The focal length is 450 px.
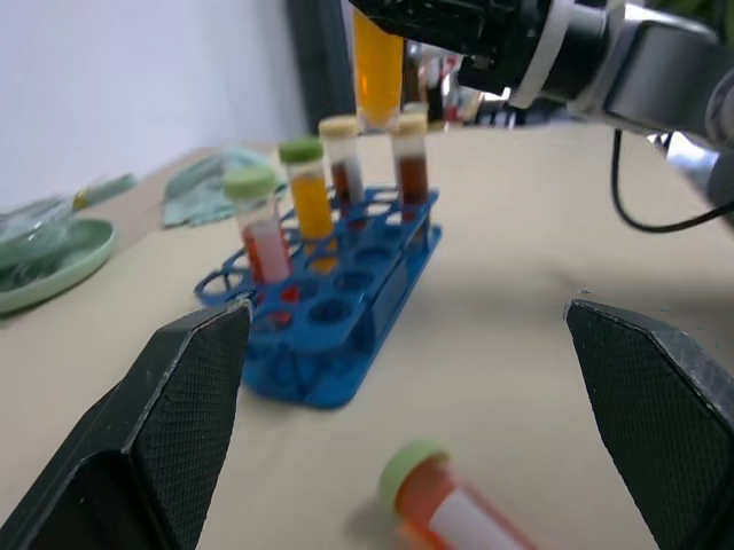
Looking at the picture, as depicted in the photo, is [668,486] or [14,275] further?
[14,275]

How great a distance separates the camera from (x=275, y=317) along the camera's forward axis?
0.914 ft

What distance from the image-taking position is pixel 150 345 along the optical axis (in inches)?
2.90

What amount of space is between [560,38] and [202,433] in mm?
249

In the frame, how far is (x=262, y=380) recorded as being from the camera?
0.281 metres

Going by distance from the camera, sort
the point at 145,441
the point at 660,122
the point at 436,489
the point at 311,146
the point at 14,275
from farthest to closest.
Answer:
the point at 14,275, the point at 311,146, the point at 660,122, the point at 436,489, the point at 145,441

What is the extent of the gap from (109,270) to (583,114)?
459mm

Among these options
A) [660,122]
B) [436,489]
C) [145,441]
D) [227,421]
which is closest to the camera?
[145,441]

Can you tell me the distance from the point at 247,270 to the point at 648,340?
283mm

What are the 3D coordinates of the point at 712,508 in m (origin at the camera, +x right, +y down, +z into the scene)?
(0.047, 0.031, 0.062)

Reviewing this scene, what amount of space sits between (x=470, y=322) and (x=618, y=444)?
233 mm

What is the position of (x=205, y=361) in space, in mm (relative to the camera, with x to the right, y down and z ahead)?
(-28, 14, 77)

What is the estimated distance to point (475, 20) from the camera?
0.224 metres

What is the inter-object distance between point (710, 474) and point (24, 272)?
0.544 metres

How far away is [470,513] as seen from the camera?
0.167 meters

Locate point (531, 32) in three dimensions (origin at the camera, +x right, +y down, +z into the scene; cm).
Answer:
(8.2, -12.6, 22.7)

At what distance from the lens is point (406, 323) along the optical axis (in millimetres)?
322

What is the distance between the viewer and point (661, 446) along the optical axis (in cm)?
7.1

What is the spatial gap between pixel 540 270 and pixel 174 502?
13.39 inches

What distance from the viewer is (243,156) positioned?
64.3 centimetres

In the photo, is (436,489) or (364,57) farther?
(364,57)

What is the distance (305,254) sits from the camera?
355mm

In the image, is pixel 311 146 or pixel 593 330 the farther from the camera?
pixel 311 146
